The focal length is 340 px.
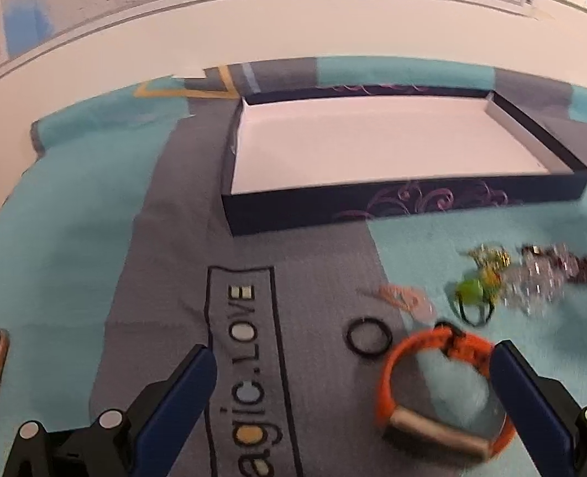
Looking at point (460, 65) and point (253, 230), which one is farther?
point (460, 65)

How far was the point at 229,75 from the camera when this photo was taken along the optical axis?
386 mm

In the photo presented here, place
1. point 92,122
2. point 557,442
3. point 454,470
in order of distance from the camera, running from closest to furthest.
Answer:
point 557,442, point 454,470, point 92,122

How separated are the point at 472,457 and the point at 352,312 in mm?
94

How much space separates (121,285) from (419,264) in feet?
0.61

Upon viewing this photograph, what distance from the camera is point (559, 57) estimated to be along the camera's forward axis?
14.18 inches

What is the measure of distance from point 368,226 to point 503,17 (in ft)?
1.33

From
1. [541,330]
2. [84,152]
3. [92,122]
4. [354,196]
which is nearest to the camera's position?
[541,330]

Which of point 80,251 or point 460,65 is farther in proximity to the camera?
point 460,65

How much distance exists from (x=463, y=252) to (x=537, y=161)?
0.17 m

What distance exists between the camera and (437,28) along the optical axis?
0.36 metres

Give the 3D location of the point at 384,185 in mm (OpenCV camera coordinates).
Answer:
(55, -33, 201)

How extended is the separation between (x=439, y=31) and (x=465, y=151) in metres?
0.22

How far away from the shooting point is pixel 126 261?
0.21 m

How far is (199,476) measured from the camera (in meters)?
0.11

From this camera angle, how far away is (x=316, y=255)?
20.1cm

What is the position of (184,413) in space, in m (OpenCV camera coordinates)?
(-0.033, 0.048, 0.083)

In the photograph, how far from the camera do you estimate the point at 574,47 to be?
342 millimetres

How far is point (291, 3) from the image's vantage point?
34.5cm

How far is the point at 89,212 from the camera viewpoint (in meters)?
0.26

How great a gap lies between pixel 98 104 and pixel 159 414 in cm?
45.5

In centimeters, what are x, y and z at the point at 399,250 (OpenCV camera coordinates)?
(6.4, 0.7, 19.9)
